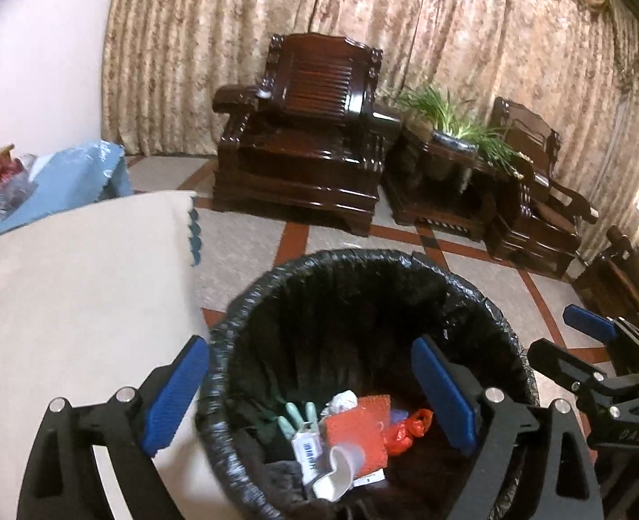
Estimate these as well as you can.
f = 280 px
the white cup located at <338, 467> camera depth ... 25.1 centimetres.
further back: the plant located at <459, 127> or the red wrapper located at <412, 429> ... The plant.
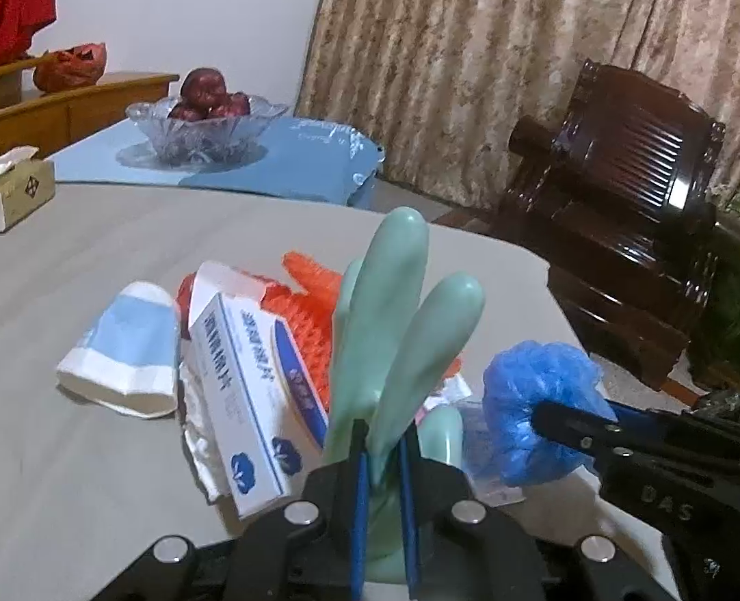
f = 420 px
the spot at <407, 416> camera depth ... 10.0 centimetres.
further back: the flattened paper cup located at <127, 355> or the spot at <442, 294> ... The flattened paper cup located at <127, 355>.
